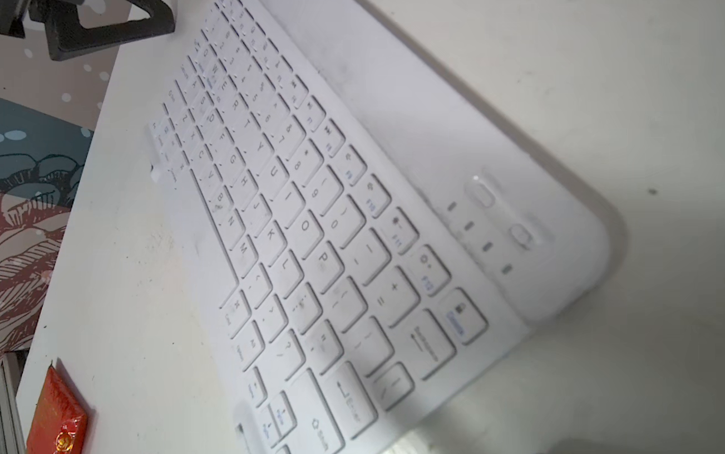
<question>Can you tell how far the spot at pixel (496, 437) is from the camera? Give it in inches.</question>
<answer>4.1</answer>
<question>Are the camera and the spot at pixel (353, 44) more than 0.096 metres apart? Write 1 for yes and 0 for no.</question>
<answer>1</answer>
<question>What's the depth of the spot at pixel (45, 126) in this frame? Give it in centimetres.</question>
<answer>37.1</answer>
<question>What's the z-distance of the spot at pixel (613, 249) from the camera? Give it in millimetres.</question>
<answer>98</answer>
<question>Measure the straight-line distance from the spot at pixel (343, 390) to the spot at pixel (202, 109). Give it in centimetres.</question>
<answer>17.1</answer>
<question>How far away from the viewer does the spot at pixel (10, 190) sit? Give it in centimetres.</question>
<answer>36.7</answer>
